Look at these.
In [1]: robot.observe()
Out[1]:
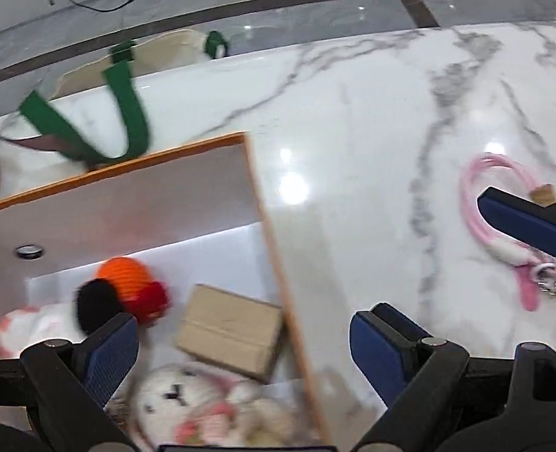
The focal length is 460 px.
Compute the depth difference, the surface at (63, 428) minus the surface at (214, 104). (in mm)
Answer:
-359
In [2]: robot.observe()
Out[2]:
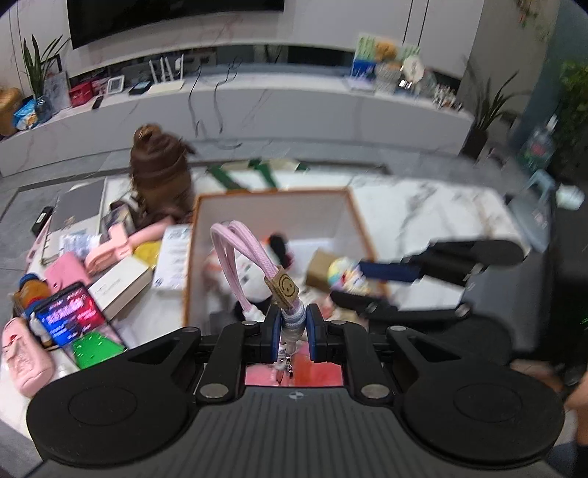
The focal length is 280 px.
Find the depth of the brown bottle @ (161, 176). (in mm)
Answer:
396
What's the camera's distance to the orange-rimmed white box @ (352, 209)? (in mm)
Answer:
373
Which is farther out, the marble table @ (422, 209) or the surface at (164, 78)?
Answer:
surface at (164, 78)
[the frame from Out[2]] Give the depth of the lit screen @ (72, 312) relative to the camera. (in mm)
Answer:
201
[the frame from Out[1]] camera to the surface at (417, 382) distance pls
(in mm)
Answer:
83
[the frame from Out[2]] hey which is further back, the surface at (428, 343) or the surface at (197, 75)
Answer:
surface at (197, 75)
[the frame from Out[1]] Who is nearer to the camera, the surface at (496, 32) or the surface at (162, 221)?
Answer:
surface at (162, 221)
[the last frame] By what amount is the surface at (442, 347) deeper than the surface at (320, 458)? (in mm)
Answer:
39
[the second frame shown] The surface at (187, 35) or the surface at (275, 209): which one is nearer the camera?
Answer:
surface at (275, 209)
